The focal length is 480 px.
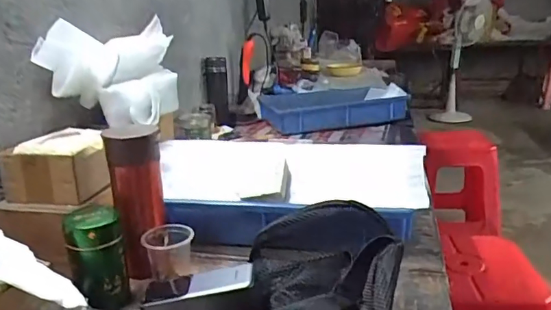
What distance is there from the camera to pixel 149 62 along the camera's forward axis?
34.62 inches

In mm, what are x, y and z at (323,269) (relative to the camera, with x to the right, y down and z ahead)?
(57, 139, 579)

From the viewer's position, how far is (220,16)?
4.793 feet

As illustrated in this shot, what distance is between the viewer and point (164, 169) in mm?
796

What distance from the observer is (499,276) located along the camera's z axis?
36.87 inches

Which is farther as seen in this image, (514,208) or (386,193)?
(514,208)

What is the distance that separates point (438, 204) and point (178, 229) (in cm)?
164.1

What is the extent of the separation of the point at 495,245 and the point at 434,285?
486mm

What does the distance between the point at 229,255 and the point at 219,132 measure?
65.5 centimetres

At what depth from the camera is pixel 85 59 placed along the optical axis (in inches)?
29.53

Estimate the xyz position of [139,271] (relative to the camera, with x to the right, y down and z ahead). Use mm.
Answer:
(-188, 161, 664)

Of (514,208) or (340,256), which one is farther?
(514,208)

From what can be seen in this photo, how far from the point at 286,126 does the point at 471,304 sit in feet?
2.26

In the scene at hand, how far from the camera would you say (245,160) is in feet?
2.68

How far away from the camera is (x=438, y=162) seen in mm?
1681

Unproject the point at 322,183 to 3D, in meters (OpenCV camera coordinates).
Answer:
(0.078, 0.047, 0.798)

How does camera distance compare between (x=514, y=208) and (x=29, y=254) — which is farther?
(x=514, y=208)

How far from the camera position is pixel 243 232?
71.5 centimetres

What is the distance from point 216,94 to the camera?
136.6cm

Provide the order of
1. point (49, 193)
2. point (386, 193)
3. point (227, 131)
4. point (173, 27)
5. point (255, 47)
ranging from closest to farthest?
point (49, 193), point (386, 193), point (173, 27), point (227, 131), point (255, 47)

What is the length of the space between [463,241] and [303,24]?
5.891 ft

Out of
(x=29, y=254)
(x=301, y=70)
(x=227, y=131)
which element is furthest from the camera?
(x=301, y=70)

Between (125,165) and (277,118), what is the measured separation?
76.5 cm
